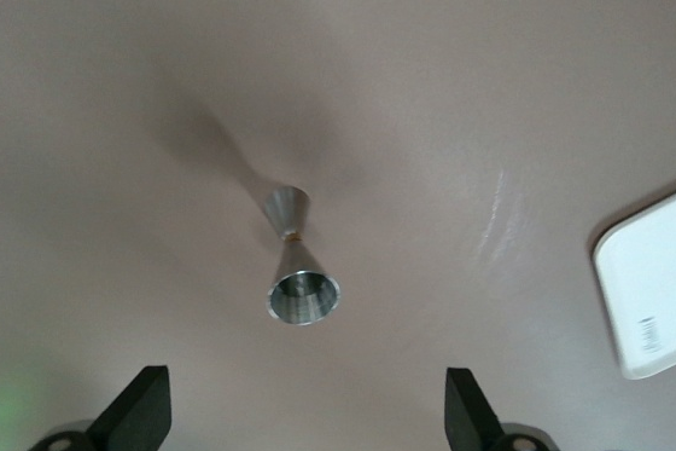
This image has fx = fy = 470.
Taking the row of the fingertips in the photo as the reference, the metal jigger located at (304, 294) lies above it.
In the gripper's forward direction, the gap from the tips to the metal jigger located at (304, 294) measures 0.160 m.
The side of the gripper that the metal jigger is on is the left.
